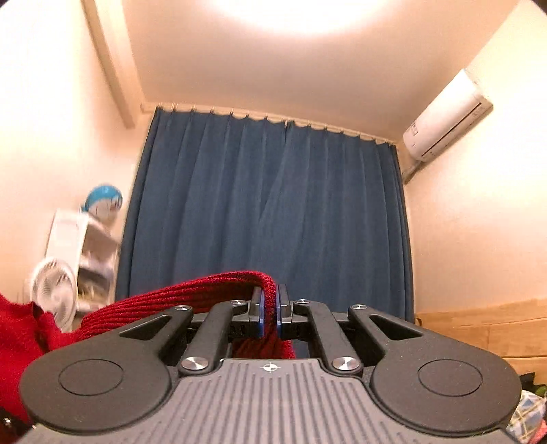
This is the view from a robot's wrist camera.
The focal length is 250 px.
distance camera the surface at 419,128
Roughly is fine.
around 1.6 m
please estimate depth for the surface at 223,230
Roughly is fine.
around 1.7 m
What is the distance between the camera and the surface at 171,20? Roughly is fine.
around 1.2 m
